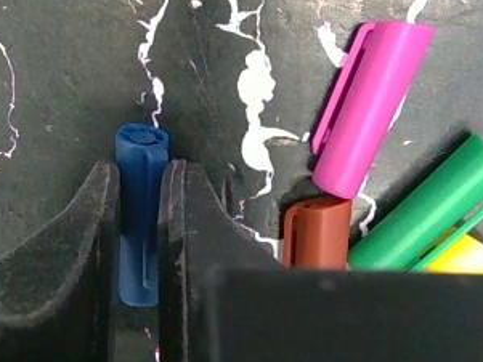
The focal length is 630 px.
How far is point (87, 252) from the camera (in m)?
0.089
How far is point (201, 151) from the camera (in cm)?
15.1
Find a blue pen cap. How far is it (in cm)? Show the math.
Location: (142, 152)
Edge pixels: (142, 124), (142, 306)
Size in the image = 306 − 124 = 182 px
Actual size ≈ 4.4 cm
Distance from the camera = focal length × actual size ÷ size in the image = 630 × 4.4 ÷ 182 = 15.2 cm
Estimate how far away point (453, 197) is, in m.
0.138
